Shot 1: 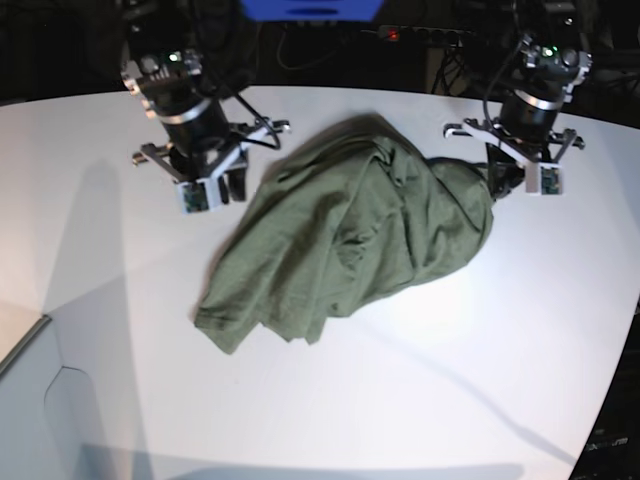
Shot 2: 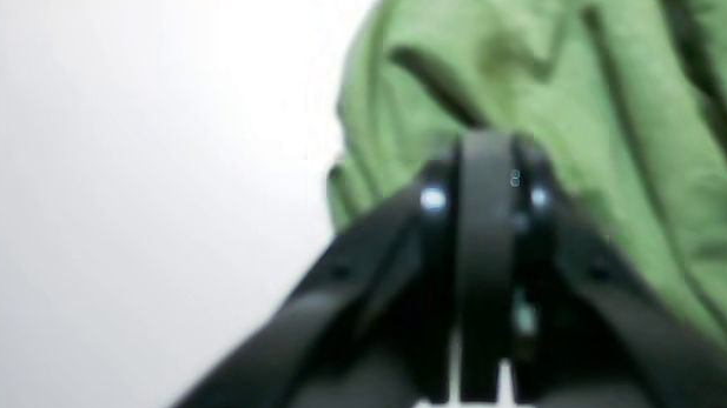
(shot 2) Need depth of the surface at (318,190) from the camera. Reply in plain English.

Its depth is about 0.249 metres.

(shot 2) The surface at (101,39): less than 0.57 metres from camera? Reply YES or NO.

YES

